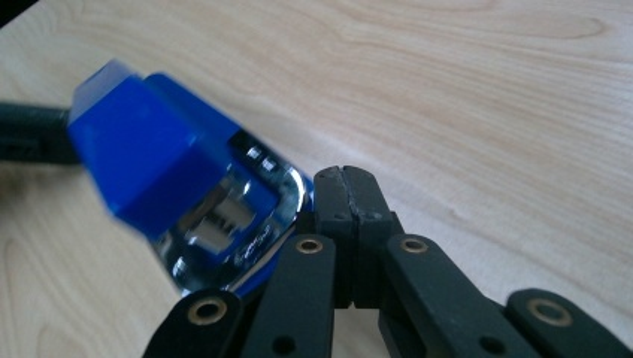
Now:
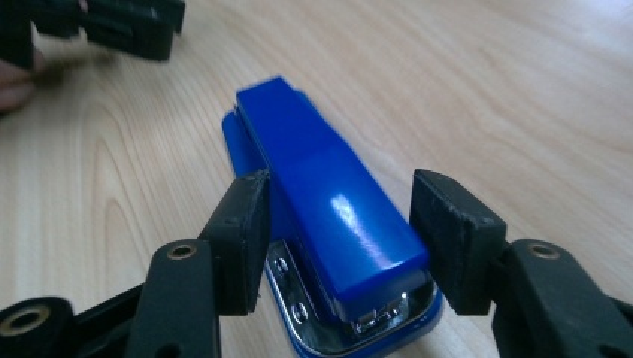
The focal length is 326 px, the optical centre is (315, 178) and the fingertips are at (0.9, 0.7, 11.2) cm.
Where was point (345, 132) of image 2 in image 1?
[218, 92]
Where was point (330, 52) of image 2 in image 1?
[195, 26]
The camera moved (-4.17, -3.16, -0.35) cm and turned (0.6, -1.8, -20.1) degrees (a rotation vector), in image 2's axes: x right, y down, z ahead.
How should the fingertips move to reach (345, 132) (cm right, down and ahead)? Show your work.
Same point in image 1: (218, 92)
Lens distortion: small
Corrected for the turn = (218, 92) rotated by (-0.6, 1.8, 20.1) degrees = (263, 70)
Shift in x = 263 − 345 = -82 px
Pixels from centre = 263 − 315 = -52 px
Depth = (focal length × move right − pixels from centre × move ahead) / shift = (326 × (-4.17) − (-52) × (-0.35)) / (-82) = (-1359.42 − 18.2) / (-82) = -1377.62 / (-82) = 16.8 cm
Right of the camera = (x − centre x) × depth / focal length = (345 − 315) × 16.8 / 326 = 1.5 cm
Down from the camera = (y − centre y) × depth / focal length = (132 − 178) × 16.8 / 326 = -2.4 cm
Offset = (right, down, depth) − fingertips = (1.5, -2.4, 16.8) − (0.9, 0.7, 11.2) = (0.6, -3.1, 5.6) cm
Between the fingers? no
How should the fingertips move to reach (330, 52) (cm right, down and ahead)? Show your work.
Same point in image 1: (195, 26)
Lens distortion: small
Corrected for the turn = (195, 26) rotated by (-0.6, 1.8, 20.1) degrees = (265, 2)
Shift in x = 265 − 330 = -65 px
Pixels from centre = 265 − 315 = -50 px
Depth = (focal length × move right − pixels from centre × move ahead) / shift = (326 × (-4.17) − (-50) × (-0.35)) / (-65) = (-1359.42 − 17.5) / (-65) = -1376.92 / (-65) = 21.2 cm
Right of the camera = (x − centre x) × depth / focal length = (330 − 315) × 21.2 / 326 = 1.0 cm
Down from the camera = (y − centre y) × depth / focal length = (52 − 178) × 21.2 / 326 = -8.2 cm
Offset = (right, down, depth) − fingertips = (1.0, -8.2, 21.2) − (0.9, 0.7, 11.2) = (0.1, -8.9, 10.0) cm
Between the fingers? no
